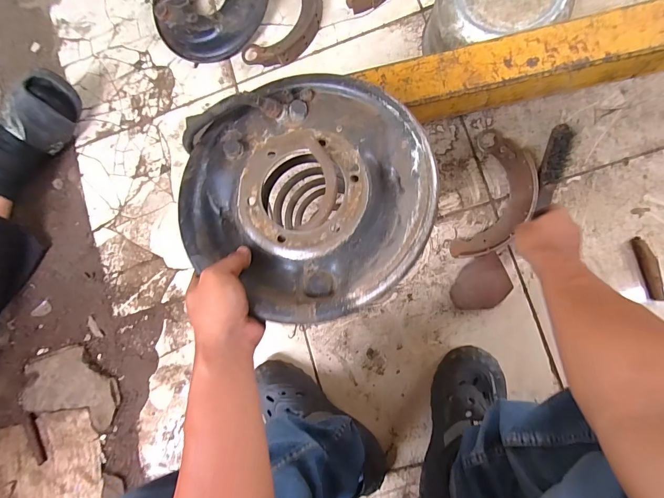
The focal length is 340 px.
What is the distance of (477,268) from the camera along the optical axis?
22.51 inches

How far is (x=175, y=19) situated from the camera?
0.700m

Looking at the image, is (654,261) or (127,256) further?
(127,256)

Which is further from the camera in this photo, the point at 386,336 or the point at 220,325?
the point at 386,336

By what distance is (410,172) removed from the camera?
34.6 centimetres

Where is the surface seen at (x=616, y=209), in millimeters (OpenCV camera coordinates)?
(492, -69, 584)

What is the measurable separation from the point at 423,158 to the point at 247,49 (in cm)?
54.7

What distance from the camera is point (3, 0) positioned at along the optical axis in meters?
0.806

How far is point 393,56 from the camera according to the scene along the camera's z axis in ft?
2.135

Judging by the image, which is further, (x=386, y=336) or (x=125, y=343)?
(x=125, y=343)

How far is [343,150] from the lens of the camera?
360 millimetres

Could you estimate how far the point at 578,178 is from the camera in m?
0.594

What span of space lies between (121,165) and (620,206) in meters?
0.979

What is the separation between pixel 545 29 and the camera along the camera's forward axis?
462mm

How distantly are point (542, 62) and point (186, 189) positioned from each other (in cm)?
49.0

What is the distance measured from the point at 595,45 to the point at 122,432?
1033mm

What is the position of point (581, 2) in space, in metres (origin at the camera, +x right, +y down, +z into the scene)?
(0.454, -0.448, 0.616)

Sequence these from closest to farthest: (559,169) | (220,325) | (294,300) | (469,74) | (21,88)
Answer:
1. (220,325)
2. (294,300)
3. (469,74)
4. (559,169)
5. (21,88)

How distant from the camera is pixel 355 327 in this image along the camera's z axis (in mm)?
632

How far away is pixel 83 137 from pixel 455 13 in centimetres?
78.4

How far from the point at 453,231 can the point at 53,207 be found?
33.61 inches

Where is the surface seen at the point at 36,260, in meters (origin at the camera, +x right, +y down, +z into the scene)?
(-0.659, 0.026, 0.753)

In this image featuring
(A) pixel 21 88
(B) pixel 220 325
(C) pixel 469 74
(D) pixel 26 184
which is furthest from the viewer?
(D) pixel 26 184
